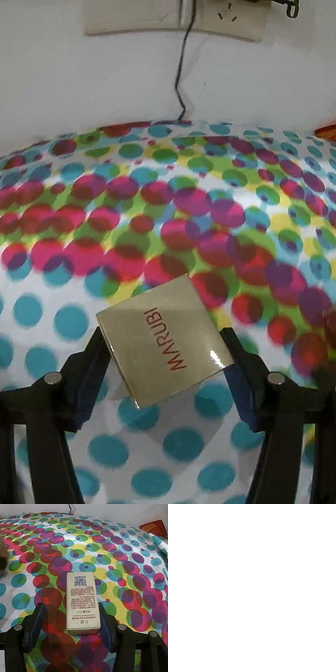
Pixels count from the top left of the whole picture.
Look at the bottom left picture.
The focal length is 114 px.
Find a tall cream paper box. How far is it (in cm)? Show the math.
Location: (82, 602)
Opposite edges: (66, 603), (97, 602)
Apparent size = sqrt((97 - 66)**2 + (603 - 602)**2) = 31 px
Physical size ~ 2.8 cm
Distance from the camera = focal length * physical size / apparent size = 114 * 2.8 / 31 = 10.3 cm
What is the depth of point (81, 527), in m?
0.243
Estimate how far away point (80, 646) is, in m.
0.100
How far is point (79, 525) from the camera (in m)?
0.251
